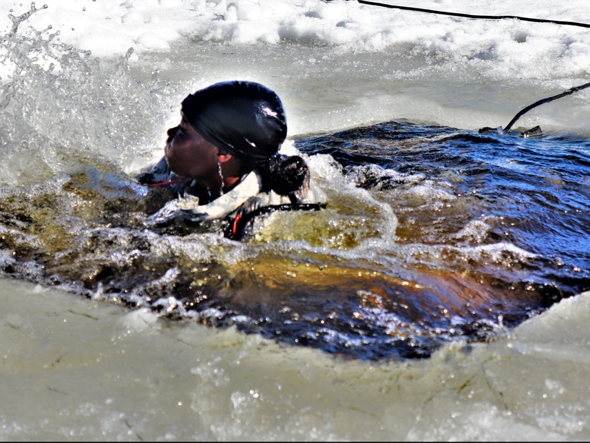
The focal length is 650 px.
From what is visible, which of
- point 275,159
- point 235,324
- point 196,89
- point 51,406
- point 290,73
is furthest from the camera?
point 290,73

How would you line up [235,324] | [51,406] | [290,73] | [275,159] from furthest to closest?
[290,73], [275,159], [235,324], [51,406]

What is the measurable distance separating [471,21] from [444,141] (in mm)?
3152

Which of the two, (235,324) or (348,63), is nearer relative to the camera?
(235,324)

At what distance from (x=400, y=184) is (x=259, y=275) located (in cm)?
133

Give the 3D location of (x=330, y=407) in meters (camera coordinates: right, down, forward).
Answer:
(0.10, 0.54, 1.87)

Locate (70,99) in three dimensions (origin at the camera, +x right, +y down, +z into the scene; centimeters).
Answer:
(-134, -73, 385)

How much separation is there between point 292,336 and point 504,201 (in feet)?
5.66

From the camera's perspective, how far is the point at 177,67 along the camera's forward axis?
585 cm

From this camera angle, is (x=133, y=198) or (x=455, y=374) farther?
(x=133, y=198)

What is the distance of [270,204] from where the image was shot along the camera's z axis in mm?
2939

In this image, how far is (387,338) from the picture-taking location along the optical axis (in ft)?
7.40

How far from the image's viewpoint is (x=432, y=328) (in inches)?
91.6

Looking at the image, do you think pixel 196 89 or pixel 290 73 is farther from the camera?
pixel 290 73

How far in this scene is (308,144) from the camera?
444 centimetres

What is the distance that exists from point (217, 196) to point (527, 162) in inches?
84.1

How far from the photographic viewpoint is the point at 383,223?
3.15 metres

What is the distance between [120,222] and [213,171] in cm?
55

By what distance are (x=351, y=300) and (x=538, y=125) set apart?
3.04 metres

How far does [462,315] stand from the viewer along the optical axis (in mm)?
2424

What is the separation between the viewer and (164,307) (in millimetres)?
2446

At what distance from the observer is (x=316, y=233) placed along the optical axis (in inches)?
118

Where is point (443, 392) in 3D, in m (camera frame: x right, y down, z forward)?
(0.44, 0.51, 1.93)
